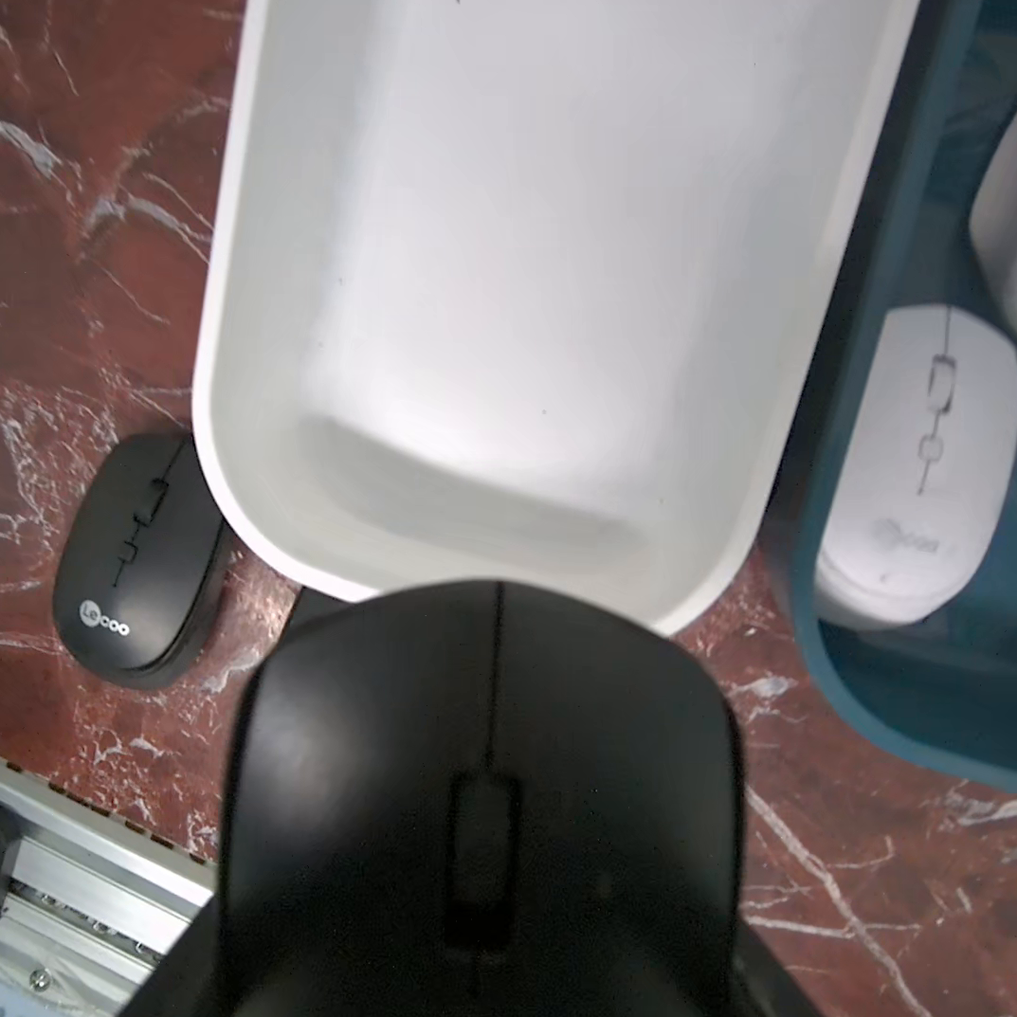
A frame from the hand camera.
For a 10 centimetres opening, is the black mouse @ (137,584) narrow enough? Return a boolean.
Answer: True
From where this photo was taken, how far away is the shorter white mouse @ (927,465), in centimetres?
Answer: 19.4 centimetres.
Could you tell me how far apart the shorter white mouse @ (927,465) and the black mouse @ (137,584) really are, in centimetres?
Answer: 26.9 centimetres.
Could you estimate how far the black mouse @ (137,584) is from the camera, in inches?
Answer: 9.4 inches.
